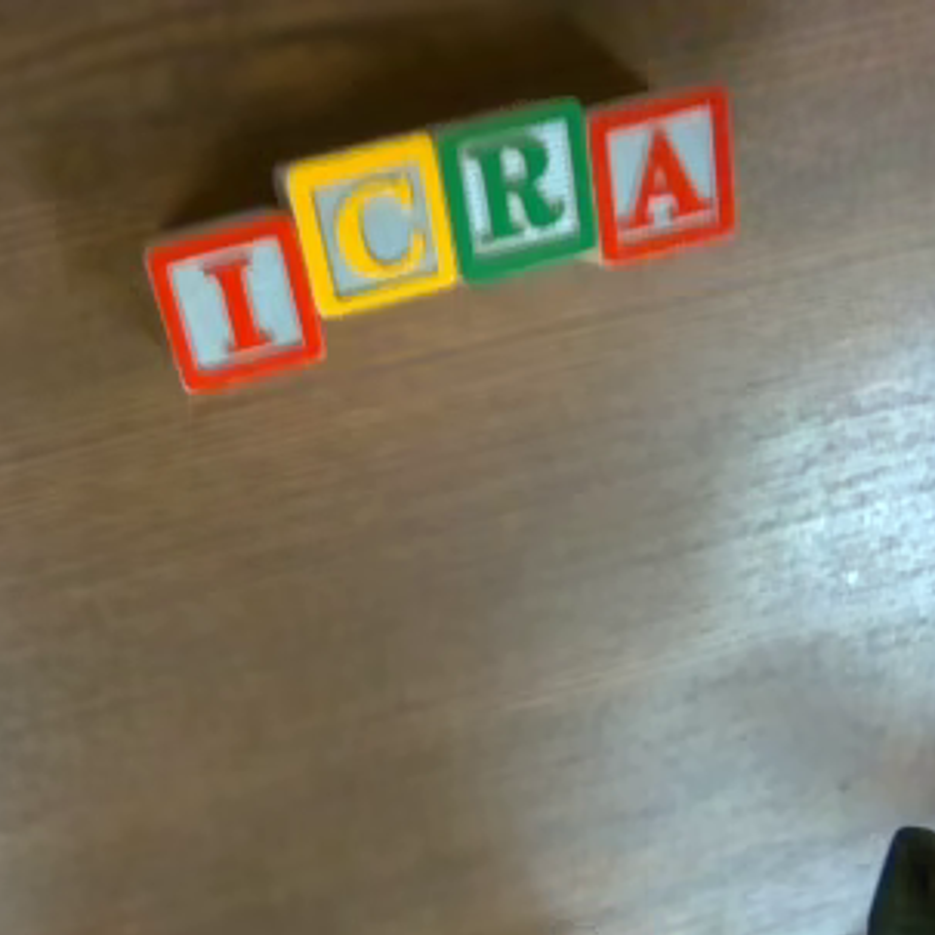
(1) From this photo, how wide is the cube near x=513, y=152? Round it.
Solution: Approx. 1 inch.
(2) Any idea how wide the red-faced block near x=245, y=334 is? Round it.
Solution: Approx. 1 inch.
